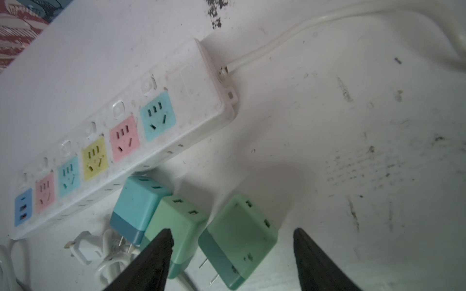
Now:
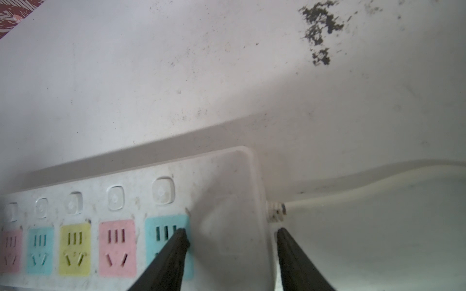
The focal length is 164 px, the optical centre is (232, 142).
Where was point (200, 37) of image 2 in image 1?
[148, 28]
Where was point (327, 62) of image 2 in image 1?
[220, 25]
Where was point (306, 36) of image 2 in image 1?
[208, 13]
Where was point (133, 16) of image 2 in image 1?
[106, 24]
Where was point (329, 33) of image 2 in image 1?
[220, 8]
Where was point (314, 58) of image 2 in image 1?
[213, 25]
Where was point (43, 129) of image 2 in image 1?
[45, 115]
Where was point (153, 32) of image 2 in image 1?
[119, 31]
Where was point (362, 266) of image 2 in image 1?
[242, 139]
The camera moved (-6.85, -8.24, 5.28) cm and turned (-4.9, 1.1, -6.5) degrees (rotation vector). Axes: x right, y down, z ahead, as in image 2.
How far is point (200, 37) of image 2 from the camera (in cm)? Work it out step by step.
Match in image 1: (148, 28)
Lens distortion: small, but non-square pixels can throw off triangulation
Depth ≈ 14.9 cm
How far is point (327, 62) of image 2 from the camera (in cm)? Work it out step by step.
Match in image 1: (220, 25)
Lens distortion: small, but non-square pixels can throw off triangulation
Depth ≈ 11.4 cm
